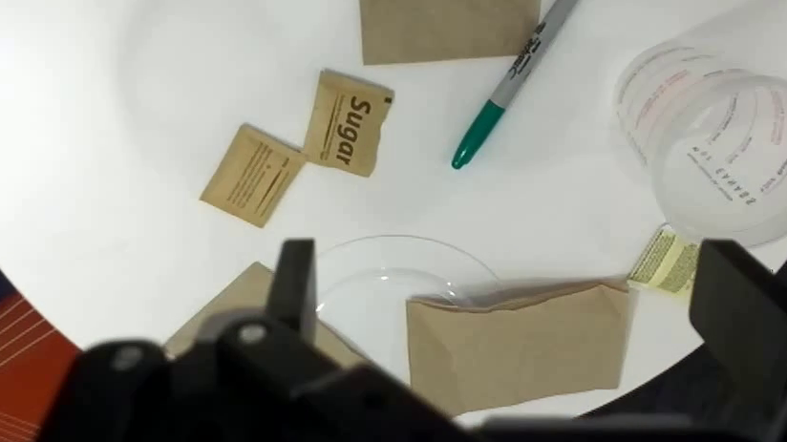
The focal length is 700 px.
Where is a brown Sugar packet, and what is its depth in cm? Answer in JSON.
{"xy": [350, 110], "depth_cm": 43.8}
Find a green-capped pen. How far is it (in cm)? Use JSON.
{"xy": [521, 72], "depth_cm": 42.2}
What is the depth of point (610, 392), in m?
0.56
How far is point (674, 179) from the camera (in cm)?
41.0
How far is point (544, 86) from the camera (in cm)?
43.8
